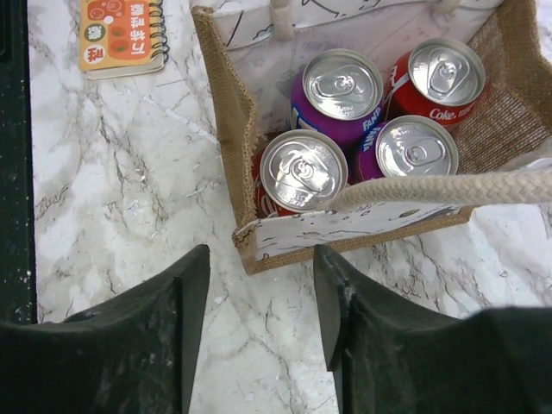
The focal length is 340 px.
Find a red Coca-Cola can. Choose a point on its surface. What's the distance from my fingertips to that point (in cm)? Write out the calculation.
Where the fingertips would meet: pixel (262, 250), depth ≈ 14.9 cm
Red Coca-Cola can: pixel (435, 82), depth ≈ 22.8 cm
Forward = object depth − fingertip depth = 22.8 − 14.9 = 7.9 cm
Right of the fingertips ≈ 11.4 cm
Down from the fingertips ≈ -10.4 cm
Straight-line distance = √(forward² + right² + down²) = √(7.9² + 11.4² + (-10.4)²) = 17.3 cm
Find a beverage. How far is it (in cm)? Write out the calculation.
Location: (410, 144)
Edges: (358, 150), (454, 143)
Span in the image = √((454 − 358)² + (150 − 143)²) = 96 px
Actual span ≈ 6.0 cm
Depth = focal length × actual span ÷ span in the image = 340 × 6.0 ÷ 96 = 21.2 cm
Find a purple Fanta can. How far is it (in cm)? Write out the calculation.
Location: (338, 90)
Edges: (296, 78), (380, 115)
Span in the image = √((380 − 296)² + (115 − 78)²) = 92 px
Actual span ≈ 6.2 cm
Depth = focal length × actual span ÷ span in the image = 340 × 6.2 ÷ 92 = 22.9 cm
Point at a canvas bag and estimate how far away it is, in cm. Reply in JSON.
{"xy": [373, 211], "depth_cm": 17.1}
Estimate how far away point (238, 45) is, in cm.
20.7
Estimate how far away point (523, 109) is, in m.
0.217
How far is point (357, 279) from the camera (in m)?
0.101
